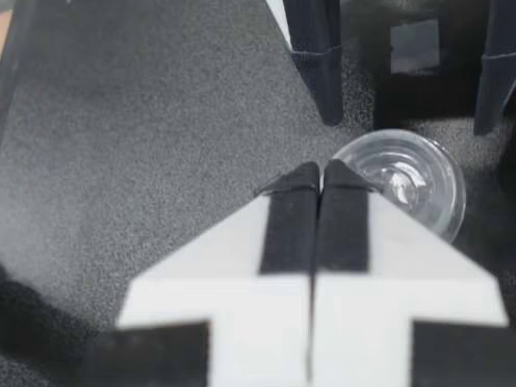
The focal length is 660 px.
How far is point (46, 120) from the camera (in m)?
0.314
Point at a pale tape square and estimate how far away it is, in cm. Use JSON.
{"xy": [412, 45], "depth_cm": 25.5}
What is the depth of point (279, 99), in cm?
26.8
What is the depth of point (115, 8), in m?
0.329
